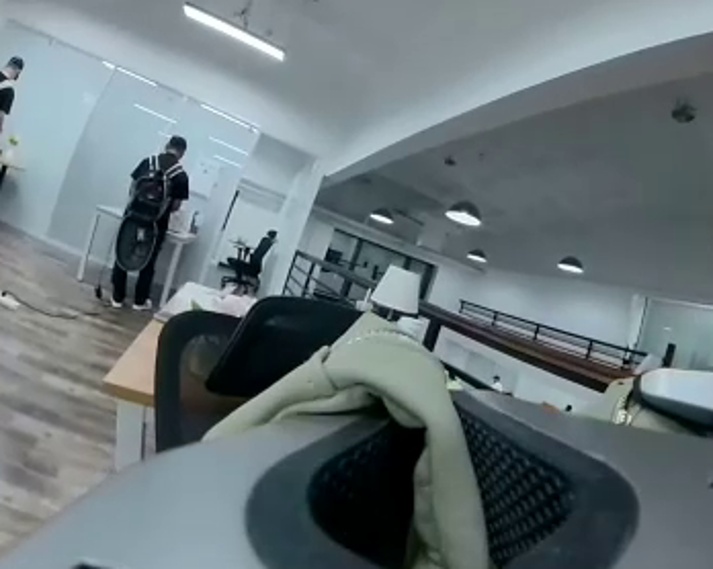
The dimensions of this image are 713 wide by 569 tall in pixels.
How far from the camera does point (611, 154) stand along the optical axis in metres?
2.32

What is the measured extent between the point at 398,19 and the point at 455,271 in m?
5.83

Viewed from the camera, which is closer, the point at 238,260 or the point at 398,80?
the point at 398,80

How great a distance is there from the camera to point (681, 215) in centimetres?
247.7

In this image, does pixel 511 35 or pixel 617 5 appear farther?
pixel 511 35

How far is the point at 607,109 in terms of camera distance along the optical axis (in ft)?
6.00

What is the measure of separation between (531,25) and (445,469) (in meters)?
2.20

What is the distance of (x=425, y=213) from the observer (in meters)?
6.45

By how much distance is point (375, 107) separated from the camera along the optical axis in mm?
3509

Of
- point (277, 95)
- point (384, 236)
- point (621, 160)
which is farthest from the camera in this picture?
point (384, 236)

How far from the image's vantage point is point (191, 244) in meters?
3.89

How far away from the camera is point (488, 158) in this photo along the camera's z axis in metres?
3.69

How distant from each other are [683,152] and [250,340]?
356.4cm

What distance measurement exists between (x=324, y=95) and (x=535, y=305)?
6.35 m

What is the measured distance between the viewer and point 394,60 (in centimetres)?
321.6

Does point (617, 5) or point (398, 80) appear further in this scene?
point (398, 80)

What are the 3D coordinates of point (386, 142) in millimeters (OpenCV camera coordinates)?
(233, -1311, 2664)

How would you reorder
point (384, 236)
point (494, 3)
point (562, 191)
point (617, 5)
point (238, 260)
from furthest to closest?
point (384, 236) → point (238, 260) → point (562, 191) → point (494, 3) → point (617, 5)

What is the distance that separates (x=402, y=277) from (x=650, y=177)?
3286 mm

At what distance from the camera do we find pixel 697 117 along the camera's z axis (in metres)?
1.26

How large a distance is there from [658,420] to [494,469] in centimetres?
16.3

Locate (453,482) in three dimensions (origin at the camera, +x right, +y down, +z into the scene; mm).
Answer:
(26, 62, 85)

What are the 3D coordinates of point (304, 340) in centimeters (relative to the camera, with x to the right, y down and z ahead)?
(-8.1, 8.7, 49.5)
